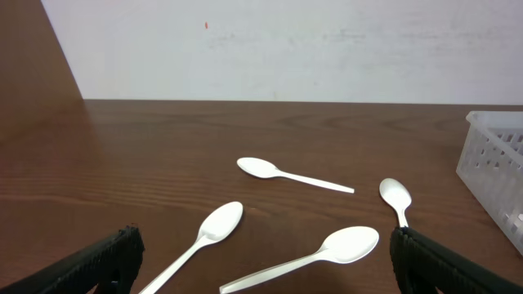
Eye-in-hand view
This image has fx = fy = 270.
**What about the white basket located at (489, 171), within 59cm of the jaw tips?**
yes

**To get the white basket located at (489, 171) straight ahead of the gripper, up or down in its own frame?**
down

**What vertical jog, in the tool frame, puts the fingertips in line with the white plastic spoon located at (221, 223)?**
down: 14.0cm

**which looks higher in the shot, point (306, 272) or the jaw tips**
the jaw tips

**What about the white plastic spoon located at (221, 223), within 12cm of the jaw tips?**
no

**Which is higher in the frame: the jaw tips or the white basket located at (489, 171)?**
the white basket located at (489, 171)

